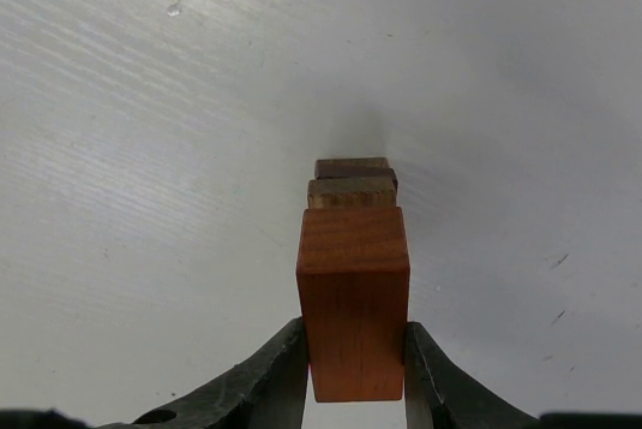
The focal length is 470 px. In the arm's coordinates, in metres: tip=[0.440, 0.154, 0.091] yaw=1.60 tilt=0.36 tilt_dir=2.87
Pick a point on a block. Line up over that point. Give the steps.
Block: at (354, 255)
Going straight down, the gripper lands at: (355, 331)
Gap right in the image ~ 0.000 m
Gap up in the image ~ 0.031 m
Image right, in the arm's axes = (cos(yaw), sin(yaw)) = (cos(1.60), sin(1.60)) = (-0.029, 1.000)
Image up, in the arm's axes = (-sin(yaw), cos(yaw)) = (-1.000, -0.029)
Move = gap right * image right + gap up * image up = 0.000 * (-0.029, 1.000) + 0.031 * (-1.000, -0.029) = (-0.031, -0.001) m
New position = tip + move = (0.440, 0.154) + (-0.031, -0.001) = (0.409, 0.153) m
Length of the move = sqrt((-0.031)**2 + (-0.001)**2) = 0.031 m
Already lined up (within 0.02 m)? 0.031 >= 0.02, so no
